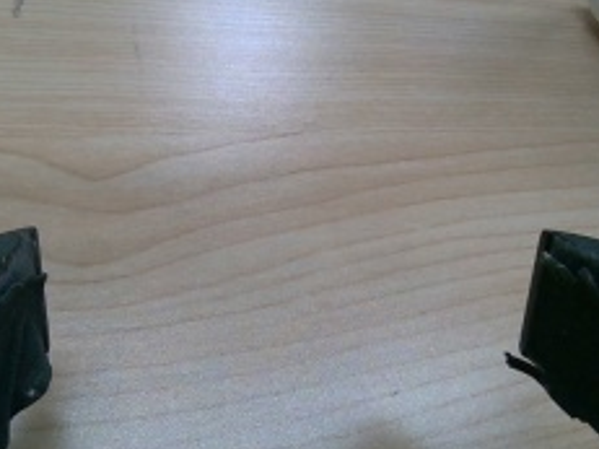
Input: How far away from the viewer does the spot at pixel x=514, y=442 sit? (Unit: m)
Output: Approx. 0.119m.
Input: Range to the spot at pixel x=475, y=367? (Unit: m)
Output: Approx. 0.127m.
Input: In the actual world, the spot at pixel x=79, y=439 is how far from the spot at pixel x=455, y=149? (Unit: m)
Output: Approx. 0.128m.
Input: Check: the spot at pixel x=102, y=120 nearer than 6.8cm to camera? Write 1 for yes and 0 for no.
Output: 0
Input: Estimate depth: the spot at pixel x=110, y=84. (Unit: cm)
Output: Approx. 14.9cm.
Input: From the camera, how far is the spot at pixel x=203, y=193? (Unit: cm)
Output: Approx. 13.5cm.
